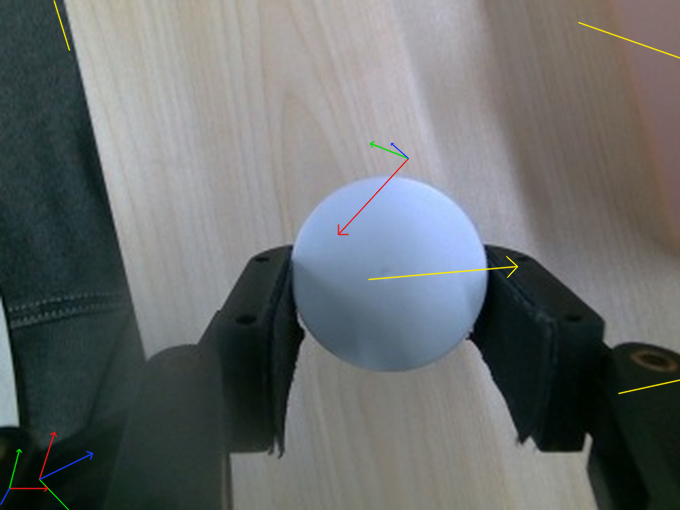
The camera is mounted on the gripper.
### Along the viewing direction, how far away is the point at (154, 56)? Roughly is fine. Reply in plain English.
Along the camera's viewing axis, the point at (154, 56) is 0.16 meters out.

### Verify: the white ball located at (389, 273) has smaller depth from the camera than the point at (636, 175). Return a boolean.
true

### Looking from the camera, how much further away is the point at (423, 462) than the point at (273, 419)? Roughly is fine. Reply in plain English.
Taking the point at (273, 419) as the reference, the point at (423, 462) is farther away by 0.07 meters.

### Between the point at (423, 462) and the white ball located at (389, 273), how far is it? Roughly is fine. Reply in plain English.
Measured in 3D, the distance from the white ball located at (389, 273) to the point at (423, 462) is 0.09 meters.

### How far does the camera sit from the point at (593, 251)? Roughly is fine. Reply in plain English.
From the lens, the point at (593, 251) is about 0.14 meters away.

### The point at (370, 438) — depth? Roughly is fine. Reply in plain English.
The point at (370, 438) appears at a camera distance of 0.15 meters.

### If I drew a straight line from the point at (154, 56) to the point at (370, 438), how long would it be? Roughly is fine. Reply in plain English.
As the crow flies, the point at (154, 56) to the point at (370, 438) is 0.15 meters.

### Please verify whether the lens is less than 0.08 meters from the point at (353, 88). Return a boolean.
false

